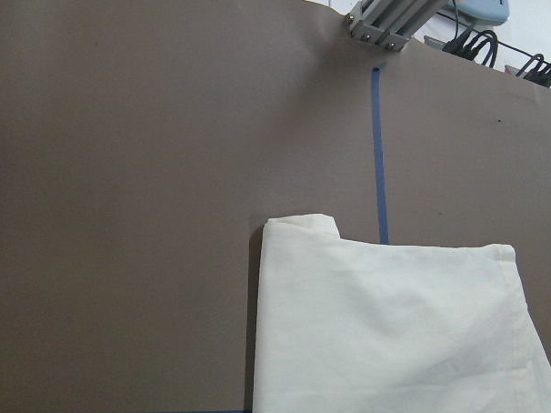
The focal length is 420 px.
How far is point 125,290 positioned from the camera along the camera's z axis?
0.991 ft

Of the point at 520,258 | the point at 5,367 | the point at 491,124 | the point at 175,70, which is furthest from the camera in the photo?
the point at 491,124

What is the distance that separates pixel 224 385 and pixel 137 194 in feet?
0.52

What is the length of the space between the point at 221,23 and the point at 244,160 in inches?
5.56

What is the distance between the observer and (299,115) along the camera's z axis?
40.8 centimetres

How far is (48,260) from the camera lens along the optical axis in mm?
289

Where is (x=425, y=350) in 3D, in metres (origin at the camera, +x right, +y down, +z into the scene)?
(0.135, 0.131, 0.384)

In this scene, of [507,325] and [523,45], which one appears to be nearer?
[507,325]

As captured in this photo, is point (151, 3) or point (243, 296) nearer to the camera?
point (243, 296)

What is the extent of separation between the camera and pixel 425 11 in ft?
1.38

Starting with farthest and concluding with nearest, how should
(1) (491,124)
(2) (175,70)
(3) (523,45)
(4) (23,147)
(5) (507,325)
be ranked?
(3) (523,45)
(1) (491,124)
(5) (507,325)
(2) (175,70)
(4) (23,147)

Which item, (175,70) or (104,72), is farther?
(175,70)

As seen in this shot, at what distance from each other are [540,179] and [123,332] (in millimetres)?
505

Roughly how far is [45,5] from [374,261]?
355 millimetres

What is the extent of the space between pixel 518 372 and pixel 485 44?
458mm

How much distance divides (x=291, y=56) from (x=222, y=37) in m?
0.07

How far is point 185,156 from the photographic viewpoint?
35.0cm

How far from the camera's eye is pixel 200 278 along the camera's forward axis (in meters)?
0.33

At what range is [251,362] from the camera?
0.32 m

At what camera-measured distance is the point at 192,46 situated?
38.4 centimetres

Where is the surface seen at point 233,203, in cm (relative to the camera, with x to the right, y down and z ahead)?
(-3.5, -0.3, 35.4)

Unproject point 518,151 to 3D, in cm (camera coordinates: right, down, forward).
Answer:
(30.0, -6.8, 52.3)

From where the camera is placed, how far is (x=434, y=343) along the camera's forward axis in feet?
1.28
